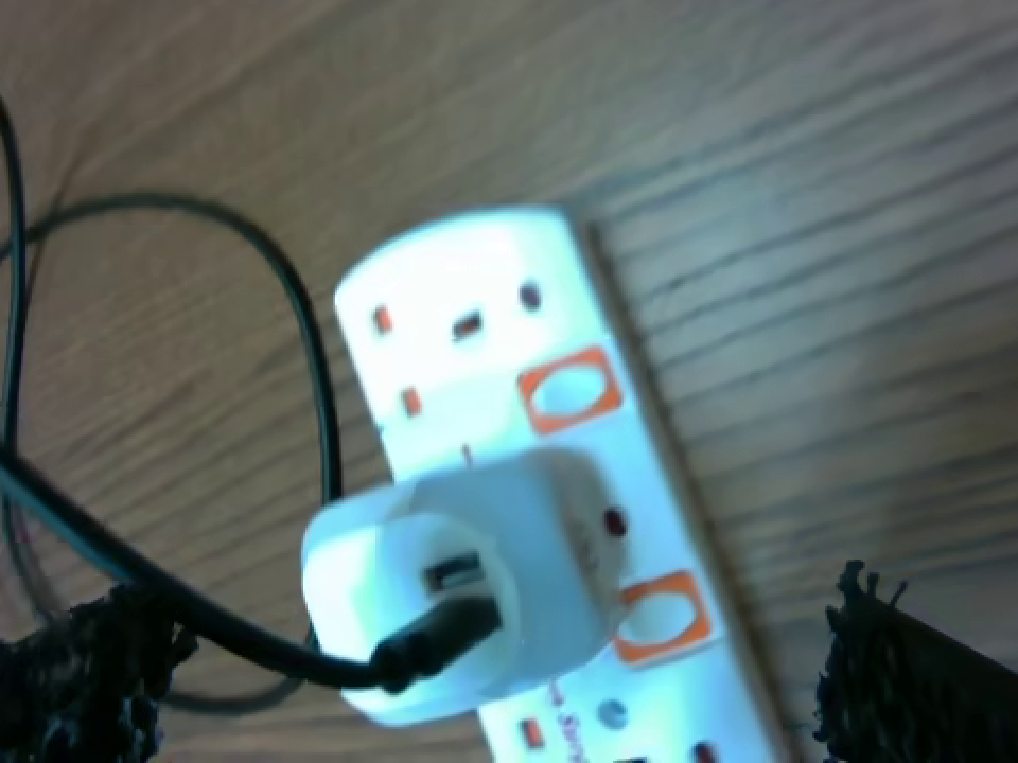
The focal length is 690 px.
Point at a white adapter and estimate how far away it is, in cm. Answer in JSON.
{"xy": [490, 530], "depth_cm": 13.0}
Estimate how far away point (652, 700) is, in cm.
15.3
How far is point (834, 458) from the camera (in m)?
0.157
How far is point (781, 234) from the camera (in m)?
0.159
